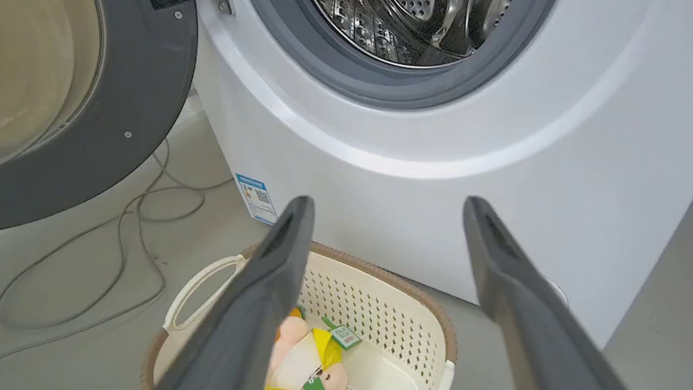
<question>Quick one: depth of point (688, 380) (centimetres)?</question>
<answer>About 42 centimetres.</answer>
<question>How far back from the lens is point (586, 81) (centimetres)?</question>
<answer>About 28 centimetres.</answer>
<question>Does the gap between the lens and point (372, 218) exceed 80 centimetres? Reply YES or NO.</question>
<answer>NO.</answer>
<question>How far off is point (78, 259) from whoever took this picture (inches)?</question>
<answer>About 31 inches.</answer>
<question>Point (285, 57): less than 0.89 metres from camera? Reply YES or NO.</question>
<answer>YES.</answer>
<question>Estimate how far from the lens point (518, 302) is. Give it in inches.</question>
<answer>About 3 inches.</answer>
